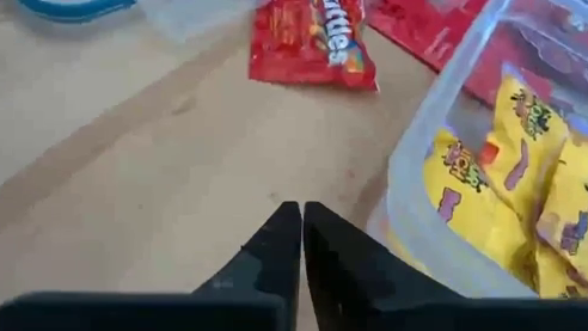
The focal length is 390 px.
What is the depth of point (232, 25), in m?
0.229
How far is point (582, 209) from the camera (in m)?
0.169
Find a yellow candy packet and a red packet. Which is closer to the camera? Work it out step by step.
Yellow candy packet: pixel (527, 136), depth: about 18.3 cm
Red packet: pixel (306, 48), depth: about 21.9 cm
Compare the depths: 18.3 < 21.9
Answer: yellow candy packet
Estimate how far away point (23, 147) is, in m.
0.159
